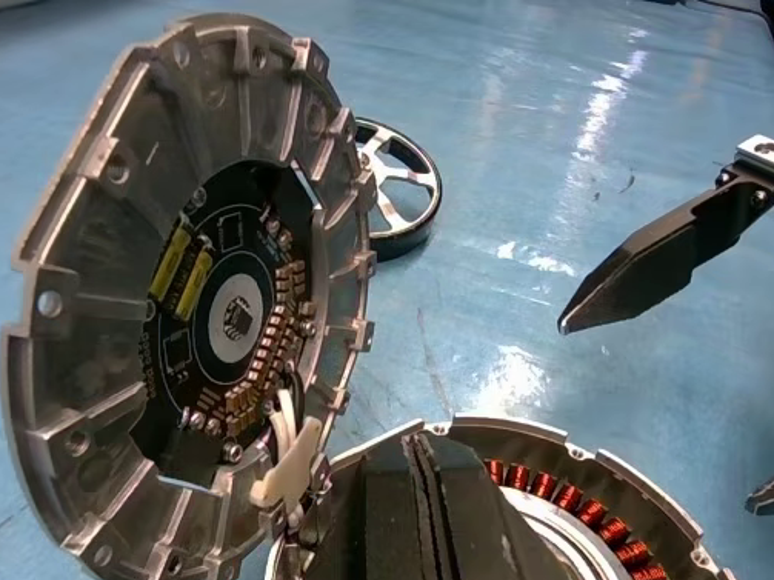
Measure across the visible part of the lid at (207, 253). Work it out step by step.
Real size ~ 8.2 cm
Edges: (96, 575), (284, 34)
Size in the image = sqrt((284 - 96)**2 + (575 - 34)**2) = 573 px
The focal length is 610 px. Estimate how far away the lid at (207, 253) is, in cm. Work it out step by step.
Depth = focal length * real size / size in the image = 610 * 8.2 / 573 = 8.7 cm
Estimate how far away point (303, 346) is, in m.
0.130
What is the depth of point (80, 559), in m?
0.074
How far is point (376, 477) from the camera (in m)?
0.082
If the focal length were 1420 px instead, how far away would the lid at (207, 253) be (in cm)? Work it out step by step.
Depth = focal length * real size / size in the image = 1420 * 8.2 / 573 = 20.3 cm
